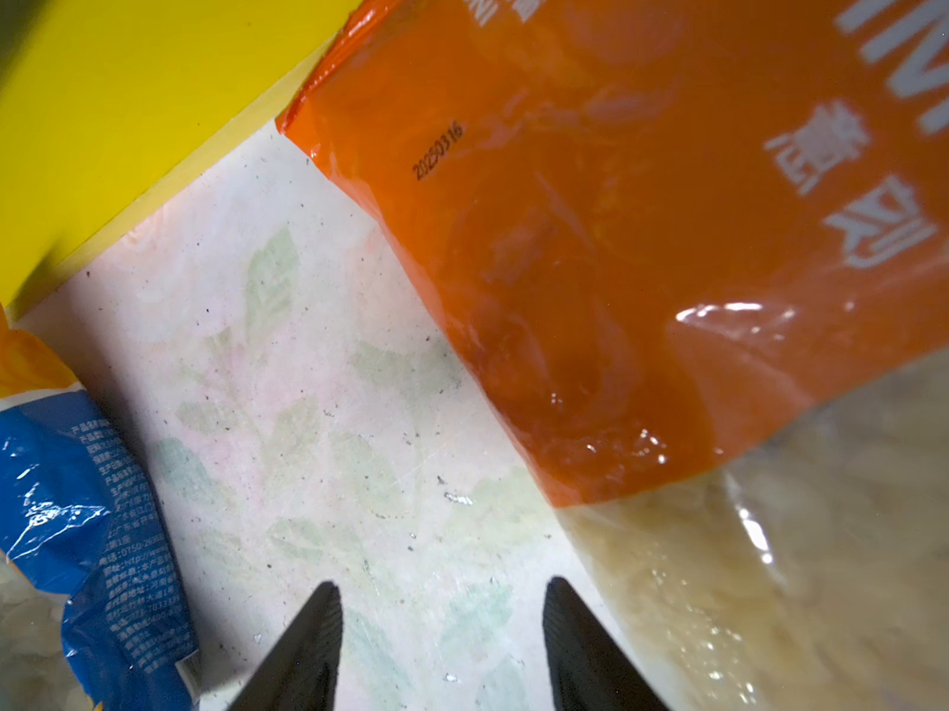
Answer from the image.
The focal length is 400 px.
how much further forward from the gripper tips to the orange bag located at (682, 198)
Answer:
2.1 cm
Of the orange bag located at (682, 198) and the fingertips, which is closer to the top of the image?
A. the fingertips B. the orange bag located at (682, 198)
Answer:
B
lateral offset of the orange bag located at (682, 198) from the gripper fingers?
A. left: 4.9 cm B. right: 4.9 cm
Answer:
B
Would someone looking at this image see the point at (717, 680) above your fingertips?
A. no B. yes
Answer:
A
